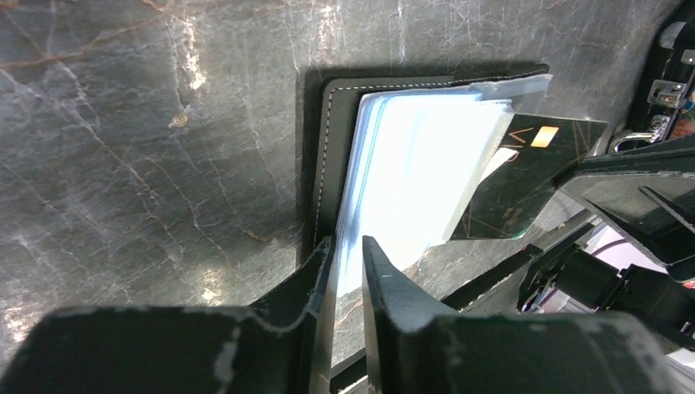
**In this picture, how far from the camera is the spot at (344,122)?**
approximately 11.9 centimetres

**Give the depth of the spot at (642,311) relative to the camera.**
approximately 38.7 centimetres

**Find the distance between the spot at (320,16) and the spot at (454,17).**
approximately 6.3 centimetres

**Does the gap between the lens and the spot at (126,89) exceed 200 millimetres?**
nope

